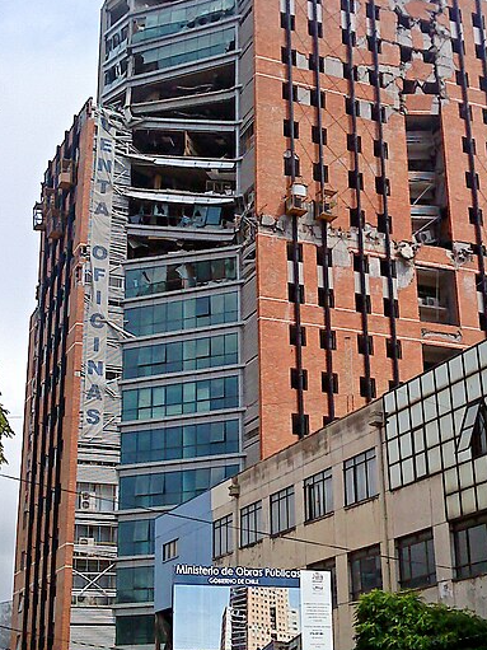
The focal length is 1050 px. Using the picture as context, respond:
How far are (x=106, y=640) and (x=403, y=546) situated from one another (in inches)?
1514

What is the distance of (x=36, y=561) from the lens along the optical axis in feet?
257

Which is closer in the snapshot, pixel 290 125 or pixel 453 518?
pixel 453 518

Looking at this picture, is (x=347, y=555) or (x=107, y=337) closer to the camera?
(x=347, y=555)

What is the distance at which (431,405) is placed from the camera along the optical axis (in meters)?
35.8

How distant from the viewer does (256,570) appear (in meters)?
34.5

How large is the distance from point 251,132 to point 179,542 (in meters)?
34.6

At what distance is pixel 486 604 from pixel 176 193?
5326cm

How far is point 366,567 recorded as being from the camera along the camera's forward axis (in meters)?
38.9

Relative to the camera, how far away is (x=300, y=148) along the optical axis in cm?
7821

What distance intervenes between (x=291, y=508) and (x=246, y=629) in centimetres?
1148

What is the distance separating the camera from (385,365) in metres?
73.8

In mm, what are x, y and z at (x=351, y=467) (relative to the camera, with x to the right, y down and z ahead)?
(4230, 5572, 40734)

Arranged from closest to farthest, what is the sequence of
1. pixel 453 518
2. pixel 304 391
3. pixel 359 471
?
pixel 453 518 < pixel 359 471 < pixel 304 391

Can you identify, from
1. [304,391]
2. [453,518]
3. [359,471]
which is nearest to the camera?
[453,518]

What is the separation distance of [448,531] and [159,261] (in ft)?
154

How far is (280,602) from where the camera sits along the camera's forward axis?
115 ft

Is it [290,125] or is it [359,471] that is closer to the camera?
[359,471]

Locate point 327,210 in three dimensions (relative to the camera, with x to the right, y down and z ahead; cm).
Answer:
(607, -828, 7553)

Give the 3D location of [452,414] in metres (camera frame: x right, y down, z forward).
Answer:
(6.94, 2.96, 34.59)

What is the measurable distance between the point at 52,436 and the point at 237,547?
3199cm

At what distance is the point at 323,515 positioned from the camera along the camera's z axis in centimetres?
4220

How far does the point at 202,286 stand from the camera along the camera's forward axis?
7541 cm
